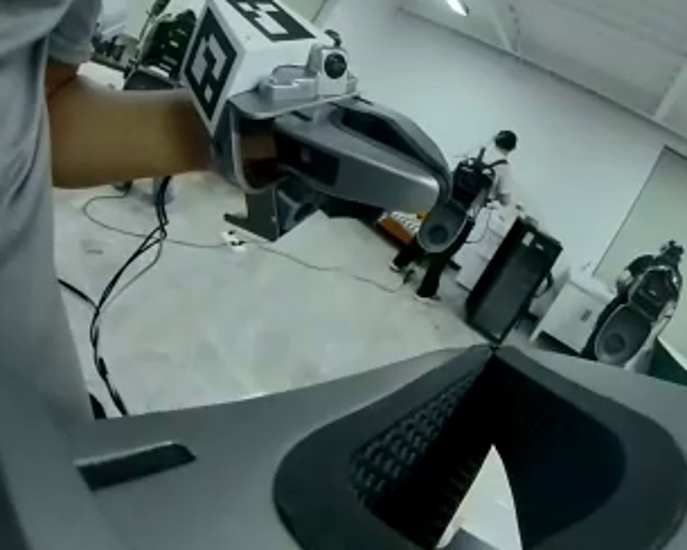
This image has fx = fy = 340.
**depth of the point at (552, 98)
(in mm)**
Roughly 2884 mm.

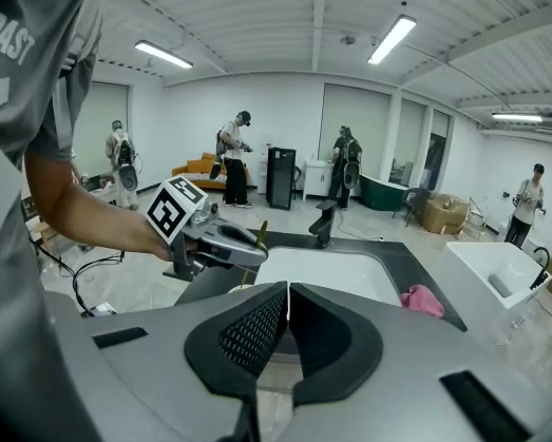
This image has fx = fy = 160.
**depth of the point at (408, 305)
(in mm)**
Roughly 330 mm.

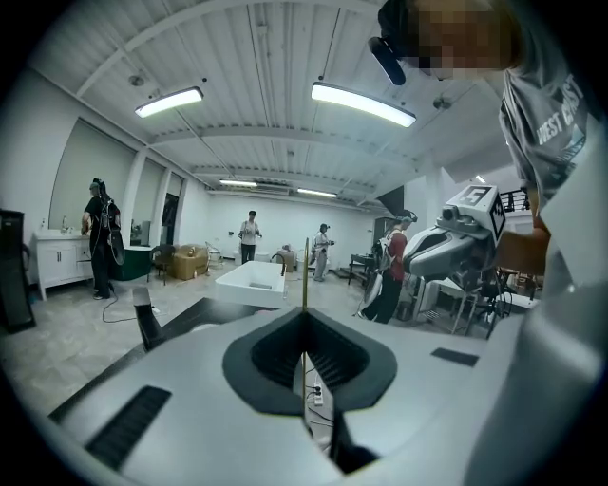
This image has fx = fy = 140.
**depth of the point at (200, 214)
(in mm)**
Roughly 4332 mm.

